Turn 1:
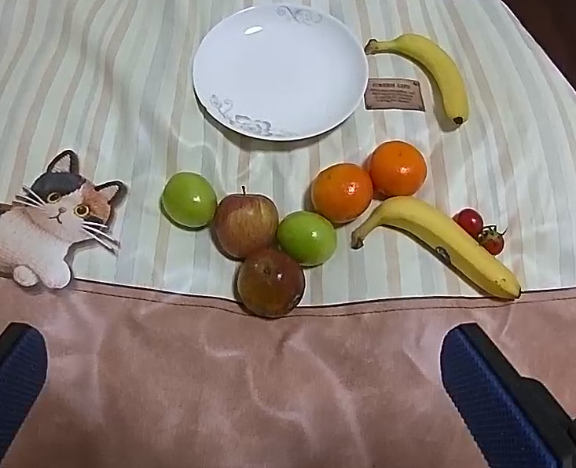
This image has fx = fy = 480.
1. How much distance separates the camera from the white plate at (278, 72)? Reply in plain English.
I'd estimate 0.470 metres.
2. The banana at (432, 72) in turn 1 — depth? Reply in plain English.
I'd estimate 0.471 metres.
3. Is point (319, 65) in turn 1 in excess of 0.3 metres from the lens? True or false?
True.
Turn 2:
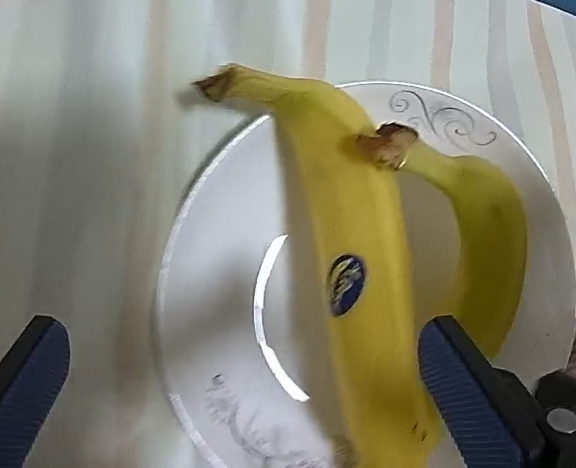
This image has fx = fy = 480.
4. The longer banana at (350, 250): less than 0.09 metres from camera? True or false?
False.
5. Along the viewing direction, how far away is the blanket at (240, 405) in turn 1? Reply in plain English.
Maybe 0.347 metres.
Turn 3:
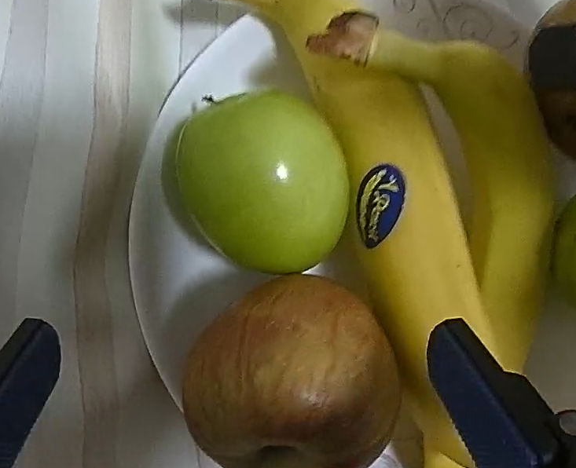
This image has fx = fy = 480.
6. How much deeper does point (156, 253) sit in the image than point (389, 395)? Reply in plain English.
0.022 metres, approximately.
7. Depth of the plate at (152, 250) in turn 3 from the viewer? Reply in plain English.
About 0.147 metres.
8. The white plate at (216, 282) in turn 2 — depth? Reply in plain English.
0.213 metres from the camera.
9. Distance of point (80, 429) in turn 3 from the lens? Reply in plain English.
0.132 metres.
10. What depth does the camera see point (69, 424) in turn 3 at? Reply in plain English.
It's about 0.131 metres away.
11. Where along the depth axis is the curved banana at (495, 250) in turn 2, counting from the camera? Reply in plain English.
About 0.213 metres from the camera.
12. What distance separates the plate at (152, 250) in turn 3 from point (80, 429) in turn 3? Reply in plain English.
They're about 0.063 metres apart.
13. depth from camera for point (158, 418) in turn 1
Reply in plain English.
I'd estimate 0.327 metres.
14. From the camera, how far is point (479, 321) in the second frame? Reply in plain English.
It's about 0.219 metres away.
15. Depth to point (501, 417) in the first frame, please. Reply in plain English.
Roughly 0.089 metres from the viewpoint.
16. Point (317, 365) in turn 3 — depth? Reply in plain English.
Close to 0.116 metres.
